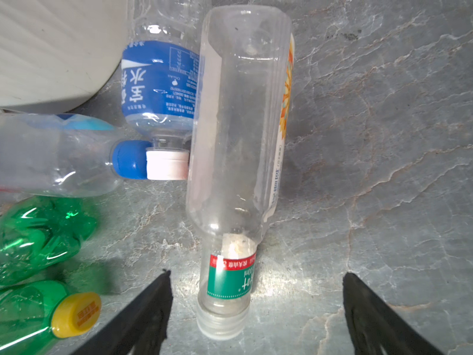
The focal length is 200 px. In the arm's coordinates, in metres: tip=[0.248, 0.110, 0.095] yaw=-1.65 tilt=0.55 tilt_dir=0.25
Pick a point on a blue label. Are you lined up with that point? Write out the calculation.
Blue label: pixel (160, 67)
Going straight down, the gripper lands at: (273, 236)
Gap right in the image: about -0.068 m
Gap up in the image: about 0.118 m
Image right, in the arm's axes = (cos(yaw), sin(yaw)) = (cos(-1.65), sin(-1.65)) = (-0.079, -0.997)
Image up, in the arm's axes = (-sin(yaw), cos(yaw)) = (0.997, -0.079)
Move = gap right * image right + gap up * image up = -0.068 * (-0.079, -0.997) + 0.118 * (0.997, -0.079) = (0.123, 0.058) m
Target = tip + move = (0.248, 0.110) + (0.123, 0.058) = (0.371, 0.168) m
Distance to move = sqrt(0.123^2 + 0.058^2) = 0.136 m
Lined up (within 0.02 m)? 0.136 >= 0.02, so no
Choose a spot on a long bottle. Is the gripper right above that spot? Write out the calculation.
Long bottle: pixel (248, 45)
Going straight down, the gripper lands at: (273, 236)
Gap right in the image: about -0.006 m
Gap up in the image: about 0.121 m
Image right, in the arm's axes = (cos(yaw), sin(yaw)) = (cos(-1.65), sin(-1.65)) = (-0.079, -0.997)
Image up, in the arm's axes = (-sin(yaw), cos(yaw)) = (0.997, -0.079)
Move = gap right * image right + gap up * image up = -0.006 * (-0.079, -0.997) + 0.121 * (0.997, -0.079) = (0.121, -0.004) m
Target = tip + move = (0.248, 0.110) + (0.121, -0.004) = (0.369, 0.106) m
Distance to move = sqrt(0.121^2 + (-0.004)^2) = 0.121 m
Lined up (within 0.02 m)? 0.121 >= 0.02, so no
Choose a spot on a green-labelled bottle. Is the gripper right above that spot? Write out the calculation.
Green-labelled bottle: pixel (32, 238)
Going straight down, the gripper lands at: (273, 236)
Gap right in the image: about -0.188 m
Gap up in the image: about 0.005 m
Image right, in the arm's axes = (cos(yaw), sin(yaw)) = (cos(-1.65), sin(-1.65)) = (-0.079, -0.997)
Image up, in the arm's axes = (-sin(yaw), cos(yaw)) = (0.997, -0.079)
Move = gap right * image right + gap up * image up = -0.188 * (-0.079, -0.997) + 0.005 * (0.997, -0.079) = (0.020, 0.187) m
Target = tip + move = (0.248, 0.110) + (0.020, 0.187) = (0.268, 0.297) m
Distance to move = sqrt(0.020^2 + 0.187^2) = 0.188 m
Lined up (within 0.02 m)? 0.188 >= 0.02, so no
